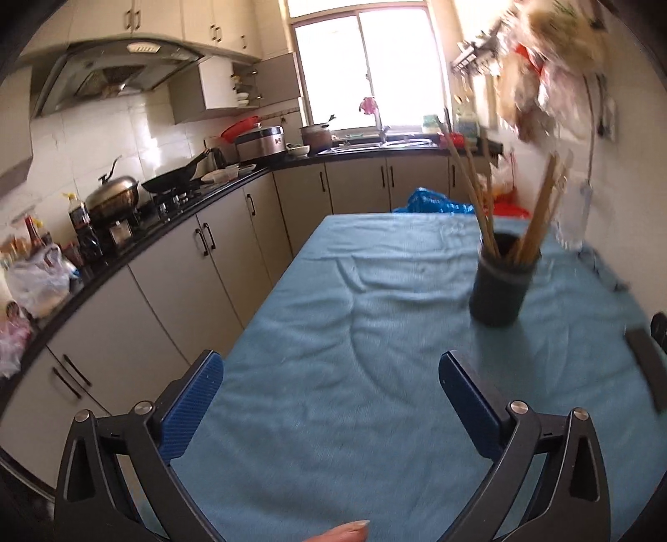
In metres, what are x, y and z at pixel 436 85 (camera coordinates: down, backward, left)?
(-1.485, -1.442, -0.807)

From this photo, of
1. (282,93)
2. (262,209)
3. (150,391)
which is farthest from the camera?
(282,93)

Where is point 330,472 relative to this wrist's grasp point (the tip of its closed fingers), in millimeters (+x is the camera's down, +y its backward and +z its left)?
(132, -42, 1)

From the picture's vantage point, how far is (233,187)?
1166 mm

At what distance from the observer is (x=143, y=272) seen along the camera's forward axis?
69.6 centimetres

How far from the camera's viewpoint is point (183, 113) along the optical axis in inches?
46.77

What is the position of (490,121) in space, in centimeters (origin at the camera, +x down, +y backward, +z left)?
(-94.8, -111.5, -96.1)

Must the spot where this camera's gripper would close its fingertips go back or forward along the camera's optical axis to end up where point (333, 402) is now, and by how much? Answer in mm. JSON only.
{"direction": "forward", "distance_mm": 106}

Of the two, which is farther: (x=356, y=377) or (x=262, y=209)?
(x=262, y=209)

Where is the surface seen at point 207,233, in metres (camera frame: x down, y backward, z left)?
(-0.192, -1.012, 0.540)

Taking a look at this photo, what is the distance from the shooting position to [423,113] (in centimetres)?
160.3

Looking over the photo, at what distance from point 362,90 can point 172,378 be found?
87.49 inches

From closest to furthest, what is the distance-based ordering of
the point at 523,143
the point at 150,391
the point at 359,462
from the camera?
1. the point at 359,462
2. the point at 150,391
3. the point at 523,143

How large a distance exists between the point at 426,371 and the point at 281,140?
1.681 meters

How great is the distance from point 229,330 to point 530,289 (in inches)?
48.10

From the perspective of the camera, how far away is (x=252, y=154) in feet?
4.808

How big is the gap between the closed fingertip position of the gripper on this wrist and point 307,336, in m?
0.195

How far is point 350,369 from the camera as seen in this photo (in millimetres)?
270

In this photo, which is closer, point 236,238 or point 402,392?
point 402,392

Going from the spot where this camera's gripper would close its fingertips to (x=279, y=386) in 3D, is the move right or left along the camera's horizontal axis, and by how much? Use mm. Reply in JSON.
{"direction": "left", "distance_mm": 57}

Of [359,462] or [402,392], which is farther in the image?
[402,392]

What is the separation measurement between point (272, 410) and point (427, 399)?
6.20 inches

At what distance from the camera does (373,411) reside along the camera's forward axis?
8.73 inches

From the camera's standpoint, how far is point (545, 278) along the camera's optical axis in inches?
12.99

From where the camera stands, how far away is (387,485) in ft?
0.511

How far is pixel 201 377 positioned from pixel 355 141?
204.8 cm

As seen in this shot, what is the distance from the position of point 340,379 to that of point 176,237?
34.61 inches
